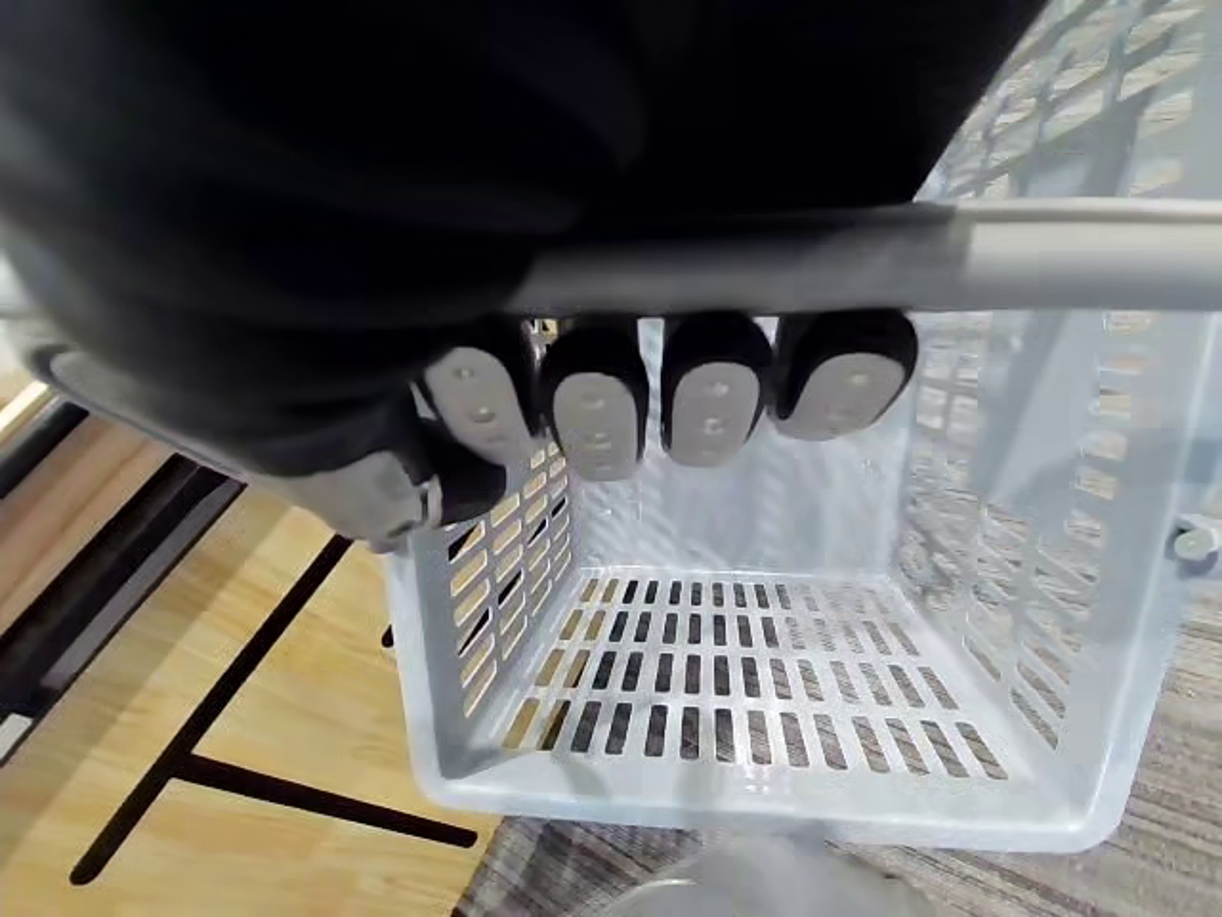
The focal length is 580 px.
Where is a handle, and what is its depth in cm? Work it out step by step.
Pixel: (1089, 277)
Endpoints: (863, 211), (864, 308)
Apparent size = √((864 - 863)² + (308 - 211)²) = 97 px
Physical size ≈ 1.1 cm
Distance from the camera = focal length × physical size / apparent size = 580 × 1.1 / 97 = 6.6 cm
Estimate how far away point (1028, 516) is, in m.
0.221
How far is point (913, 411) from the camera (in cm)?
32.1
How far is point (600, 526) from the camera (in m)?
0.386
